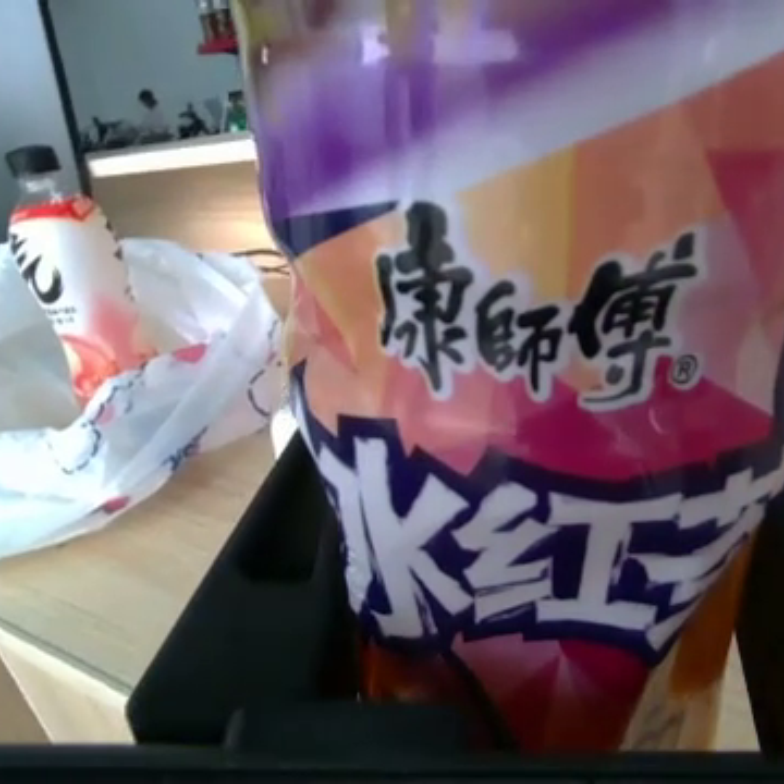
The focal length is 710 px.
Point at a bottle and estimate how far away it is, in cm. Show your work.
Location: (66, 249)
Endpoints: (29, 286), (118, 246)
Apparent size = √((118 − 29)² + (286 − 246)²) = 98 px
True size ≈ 6.4 cm
Distance from the camera = focal length × true size / apparent size = 710 × 6.4 / 98 = 46.4 cm
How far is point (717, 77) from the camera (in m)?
0.05
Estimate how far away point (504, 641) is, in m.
0.07
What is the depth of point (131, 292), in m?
0.53
